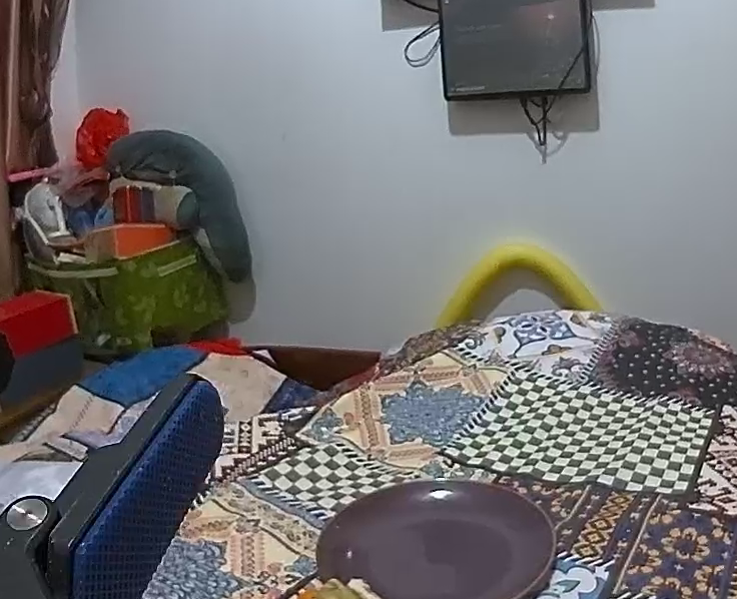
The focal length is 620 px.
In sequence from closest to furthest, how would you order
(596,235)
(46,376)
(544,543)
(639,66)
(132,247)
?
(544,543) < (46,376) < (639,66) < (596,235) < (132,247)

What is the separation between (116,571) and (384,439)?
0.631 metres

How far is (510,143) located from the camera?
1595 mm

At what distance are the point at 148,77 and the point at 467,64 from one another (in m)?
1.176

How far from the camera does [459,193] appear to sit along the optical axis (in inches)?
66.69

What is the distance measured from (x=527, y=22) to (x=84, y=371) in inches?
53.44

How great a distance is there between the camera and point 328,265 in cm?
192.4

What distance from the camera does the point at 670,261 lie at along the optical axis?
1.516 meters

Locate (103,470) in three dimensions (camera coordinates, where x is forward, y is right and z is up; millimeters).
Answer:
(90, -43, -28)

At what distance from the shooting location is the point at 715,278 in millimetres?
1479

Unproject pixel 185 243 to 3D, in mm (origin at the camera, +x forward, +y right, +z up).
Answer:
(1912, -585, 162)

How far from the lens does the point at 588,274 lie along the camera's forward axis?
1620mm

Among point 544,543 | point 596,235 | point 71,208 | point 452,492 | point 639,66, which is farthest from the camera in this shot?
point 71,208

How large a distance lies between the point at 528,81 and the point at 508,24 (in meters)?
0.158

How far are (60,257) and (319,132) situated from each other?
91.9 cm

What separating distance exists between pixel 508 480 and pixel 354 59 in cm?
140.9

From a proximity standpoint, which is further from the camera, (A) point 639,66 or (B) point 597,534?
(A) point 639,66

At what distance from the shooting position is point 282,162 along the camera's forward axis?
1.883m

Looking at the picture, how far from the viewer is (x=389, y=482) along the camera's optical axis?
0.614 m

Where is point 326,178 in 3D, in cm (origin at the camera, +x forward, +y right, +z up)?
(183.9, -12.9, 35.8)

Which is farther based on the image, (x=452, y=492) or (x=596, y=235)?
(x=596, y=235)

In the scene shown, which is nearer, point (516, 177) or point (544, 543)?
point (544, 543)

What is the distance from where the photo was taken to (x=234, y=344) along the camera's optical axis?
1.404m
